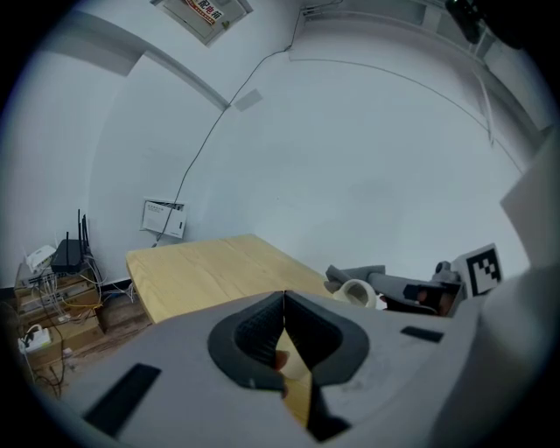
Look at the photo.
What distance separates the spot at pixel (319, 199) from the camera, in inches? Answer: 24.1 in
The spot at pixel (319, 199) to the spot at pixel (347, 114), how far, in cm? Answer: 49.9 cm
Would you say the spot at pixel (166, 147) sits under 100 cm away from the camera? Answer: Yes
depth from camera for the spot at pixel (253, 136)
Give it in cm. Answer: 74.5 cm
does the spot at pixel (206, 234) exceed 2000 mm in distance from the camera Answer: No
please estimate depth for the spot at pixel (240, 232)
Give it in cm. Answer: 79.9 cm
